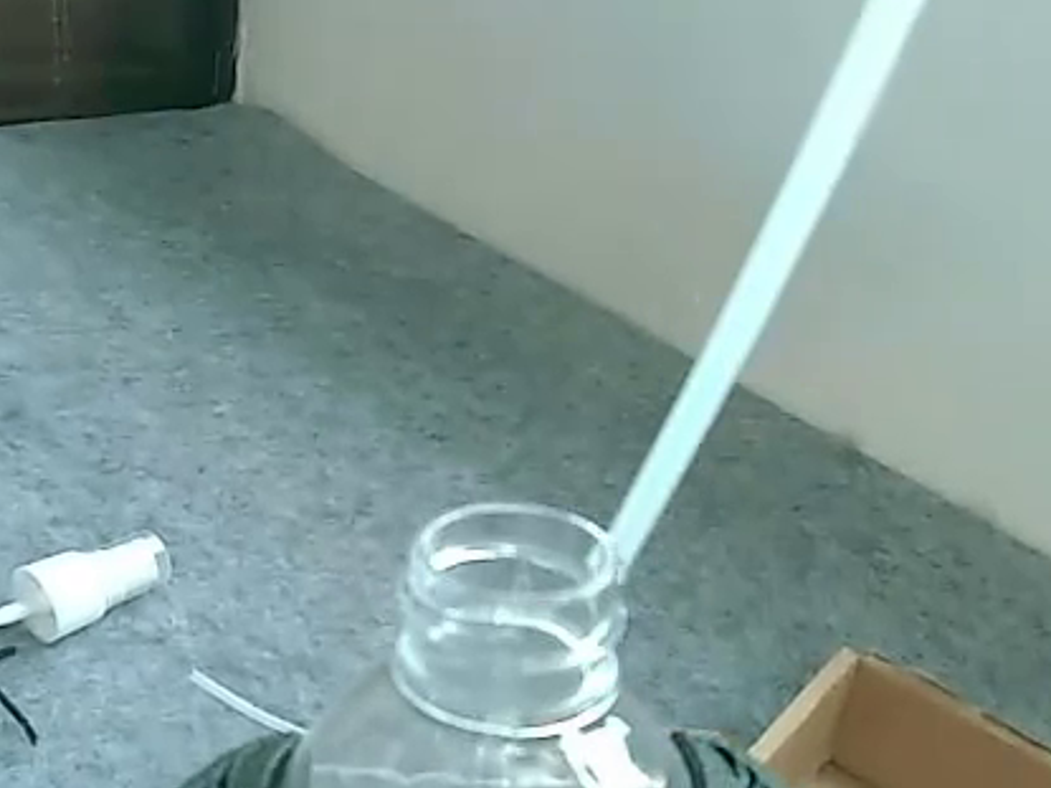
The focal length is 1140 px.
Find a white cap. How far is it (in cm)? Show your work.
Position in the image: (67, 589)
Edges: (30, 607), (163, 546)
Size in pixels = sqrt((163 - 30)^2 + (607 - 546)^2) = 146 px
Real size ≈ 4.4 cm
Distance = focal length * real size / size in pixels = 1140 * 4.4 / 146 = 34.4 cm
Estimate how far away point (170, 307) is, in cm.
49.8
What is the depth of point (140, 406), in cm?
43.4
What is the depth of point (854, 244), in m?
0.480
